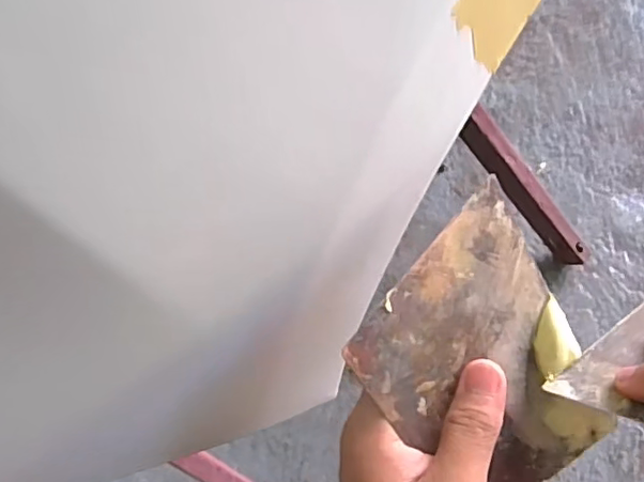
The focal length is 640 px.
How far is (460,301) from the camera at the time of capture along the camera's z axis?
266mm

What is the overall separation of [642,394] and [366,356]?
11.9cm

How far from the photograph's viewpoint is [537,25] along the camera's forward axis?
1185 millimetres

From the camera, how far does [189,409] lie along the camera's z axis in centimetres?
28.8

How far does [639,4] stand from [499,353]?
3.688 feet

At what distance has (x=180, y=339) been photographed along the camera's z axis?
10.36 inches

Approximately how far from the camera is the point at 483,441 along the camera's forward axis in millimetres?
242

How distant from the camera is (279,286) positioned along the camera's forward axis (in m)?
0.276

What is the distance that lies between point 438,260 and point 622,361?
0.102 meters

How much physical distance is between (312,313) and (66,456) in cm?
11.1

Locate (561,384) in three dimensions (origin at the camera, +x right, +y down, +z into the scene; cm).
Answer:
(10.7, 6.4, 26.8)

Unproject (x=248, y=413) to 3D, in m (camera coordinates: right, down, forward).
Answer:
(-0.033, 0.082, 0.308)

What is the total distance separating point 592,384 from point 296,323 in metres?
0.136

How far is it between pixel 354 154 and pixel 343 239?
0.038 meters

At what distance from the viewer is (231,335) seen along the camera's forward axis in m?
0.276

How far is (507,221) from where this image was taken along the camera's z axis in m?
0.273

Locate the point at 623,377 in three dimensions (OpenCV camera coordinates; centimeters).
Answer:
(13.1, 5.8, 25.3)

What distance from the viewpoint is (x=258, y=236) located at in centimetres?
26.0
